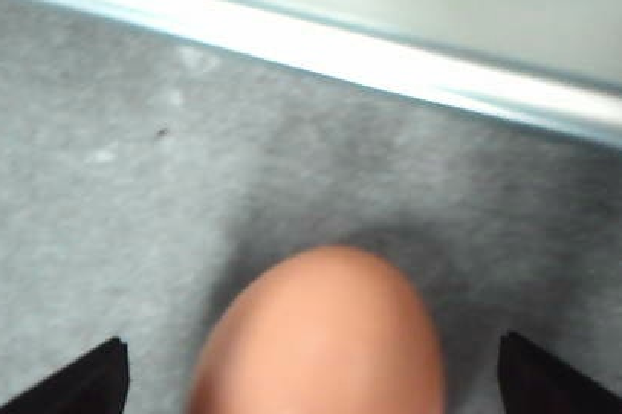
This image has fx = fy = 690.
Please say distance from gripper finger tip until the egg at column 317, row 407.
1.7 cm
